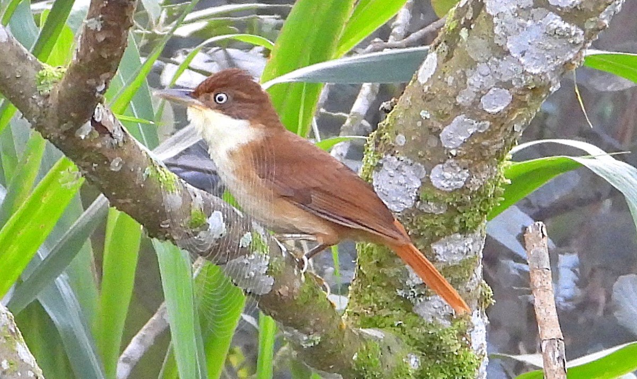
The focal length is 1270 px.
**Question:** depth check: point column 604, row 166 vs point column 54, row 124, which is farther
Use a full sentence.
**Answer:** For point column 604, row 166 versus point column 54, row 124, the deeper object is point column 604, row 166.

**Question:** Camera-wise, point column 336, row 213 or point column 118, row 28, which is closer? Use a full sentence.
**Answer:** In the comparison between point column 336, row 213 and point column 118, row 28, the closer to the camera is point column 118, row 28.

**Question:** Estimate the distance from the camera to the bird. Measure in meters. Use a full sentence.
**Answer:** The camera sees the bird at a depth of 0.60 metres.

